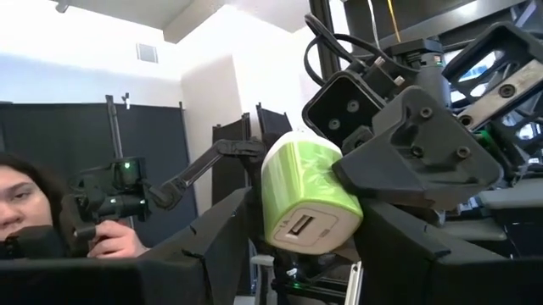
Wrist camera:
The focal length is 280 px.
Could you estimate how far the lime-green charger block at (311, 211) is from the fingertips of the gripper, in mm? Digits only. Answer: 15
